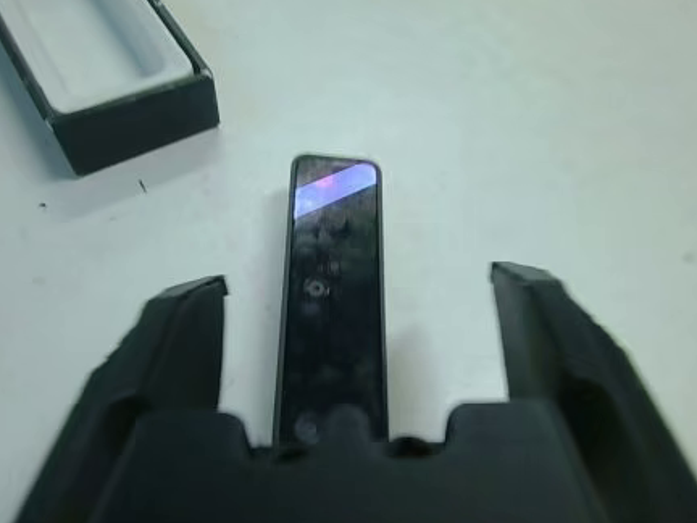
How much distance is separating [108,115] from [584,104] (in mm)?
174

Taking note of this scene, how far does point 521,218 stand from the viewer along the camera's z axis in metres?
0.166

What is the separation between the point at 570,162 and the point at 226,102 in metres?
0.127

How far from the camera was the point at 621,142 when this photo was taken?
7.46 inches

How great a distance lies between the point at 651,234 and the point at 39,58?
0.674ft

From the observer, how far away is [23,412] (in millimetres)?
118

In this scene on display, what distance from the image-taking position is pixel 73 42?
0.175 metres

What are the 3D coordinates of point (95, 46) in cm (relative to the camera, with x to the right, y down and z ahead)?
(-8.8, -7.5, 17.6)

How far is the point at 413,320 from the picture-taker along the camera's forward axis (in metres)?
0.143

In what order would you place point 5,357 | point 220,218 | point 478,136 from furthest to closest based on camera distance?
point 478,136
point 220,218
point 5,357

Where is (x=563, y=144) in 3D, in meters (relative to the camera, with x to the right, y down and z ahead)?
(0.082, -0.044, 0.185)

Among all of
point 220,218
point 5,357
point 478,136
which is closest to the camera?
point 5,357

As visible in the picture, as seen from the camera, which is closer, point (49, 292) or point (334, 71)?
point (49, 292)

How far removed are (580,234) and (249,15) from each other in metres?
0.151

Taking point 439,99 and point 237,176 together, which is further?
point 439,99

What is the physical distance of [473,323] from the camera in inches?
5.68

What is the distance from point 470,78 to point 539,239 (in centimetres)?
7.5

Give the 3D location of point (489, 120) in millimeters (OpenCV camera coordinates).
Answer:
(54, -53, 186)

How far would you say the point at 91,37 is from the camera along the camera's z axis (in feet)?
0.582

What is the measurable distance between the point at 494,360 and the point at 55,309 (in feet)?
0.409

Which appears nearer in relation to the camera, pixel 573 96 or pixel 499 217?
pixel 499 217

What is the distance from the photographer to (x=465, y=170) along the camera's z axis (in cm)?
17.3

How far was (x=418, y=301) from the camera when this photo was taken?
0.146 m
